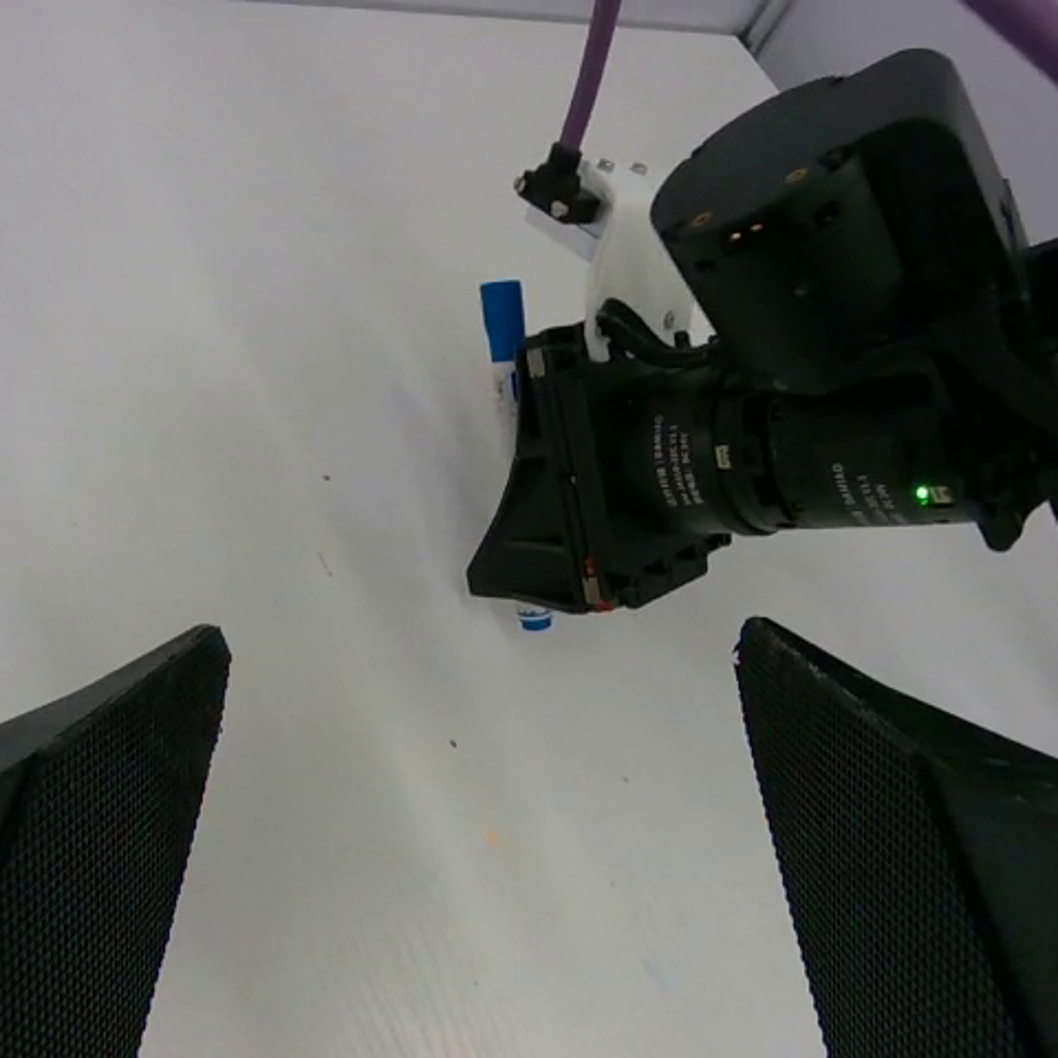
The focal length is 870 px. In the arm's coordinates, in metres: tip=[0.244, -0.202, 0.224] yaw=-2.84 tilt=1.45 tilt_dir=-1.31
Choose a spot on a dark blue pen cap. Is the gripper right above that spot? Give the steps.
Dark blue pen cap: pixel (510, 309)
Where the gripper would land: (276, 871)
Error right in the image ≈ 0.052 m
Error up in the image ≈ 0.204 m
Image right, in the arm's axes = (cos(yaw), sin(yaw)) = (cos(-2.84), sin(-2.84)) = (-0.955, -0.297)
Image up, in the arm's axes = (-sin(yaw), cos(yaw)) = (0.297, -0.955)
Move = error right × image right + error up × image up = 0.052 × (-0.955, -0.297) + 0.204 × (0.297, -0.955) = (0.011, -0.210) m
Target = tip + move = (0.244, -0.202) + (0.011, -0.210) = (0.255, -0.412) m
Length of the move = √(0.011² + (-0.210)²) = 0.210 m
Lined up (within 0.02 m)? 0.210 ≥ 0.02, so no
